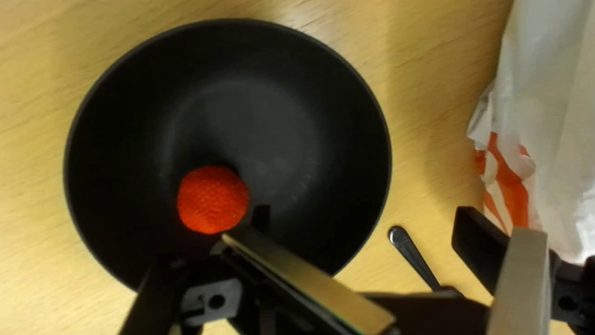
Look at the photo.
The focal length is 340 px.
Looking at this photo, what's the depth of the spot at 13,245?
24.2 cm

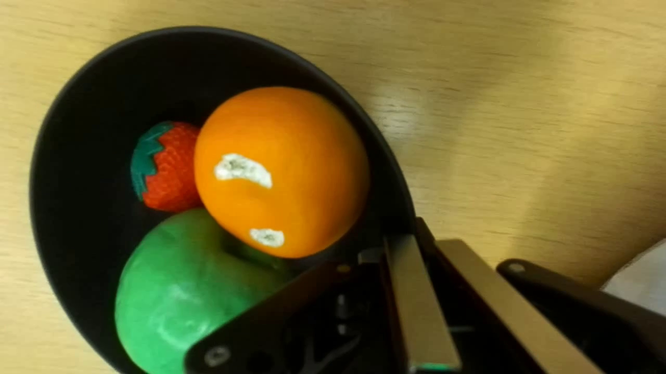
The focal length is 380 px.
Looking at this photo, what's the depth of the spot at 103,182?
18.2 cm

